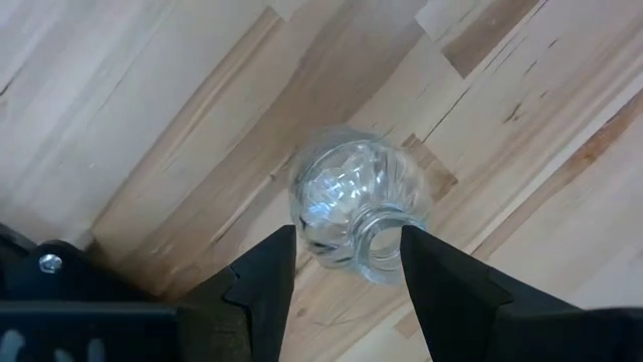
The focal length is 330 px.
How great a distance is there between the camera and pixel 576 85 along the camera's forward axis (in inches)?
7.39

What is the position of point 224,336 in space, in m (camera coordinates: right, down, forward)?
(-0.014, 0.021, 0.045)

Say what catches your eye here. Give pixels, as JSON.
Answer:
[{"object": "small clear round vase", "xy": [357, 206]}]

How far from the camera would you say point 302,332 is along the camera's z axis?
0.206 meters

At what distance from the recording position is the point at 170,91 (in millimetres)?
155

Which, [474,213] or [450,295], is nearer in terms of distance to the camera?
[450,295]

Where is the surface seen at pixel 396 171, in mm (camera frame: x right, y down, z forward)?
(28, -5, 127)

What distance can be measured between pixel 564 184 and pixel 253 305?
8.77 inches

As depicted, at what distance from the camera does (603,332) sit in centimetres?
4.0

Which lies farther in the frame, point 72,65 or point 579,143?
point 579,143

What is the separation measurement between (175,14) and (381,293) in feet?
0.623

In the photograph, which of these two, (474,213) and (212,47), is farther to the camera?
(474,213)

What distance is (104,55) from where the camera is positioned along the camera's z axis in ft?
0.483

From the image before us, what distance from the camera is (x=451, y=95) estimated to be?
0.583ft

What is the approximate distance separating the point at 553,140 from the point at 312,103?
0.148m

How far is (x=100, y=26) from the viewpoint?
14.4cm

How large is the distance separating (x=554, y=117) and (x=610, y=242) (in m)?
0.109

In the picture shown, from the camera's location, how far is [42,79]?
14.6 centimetres
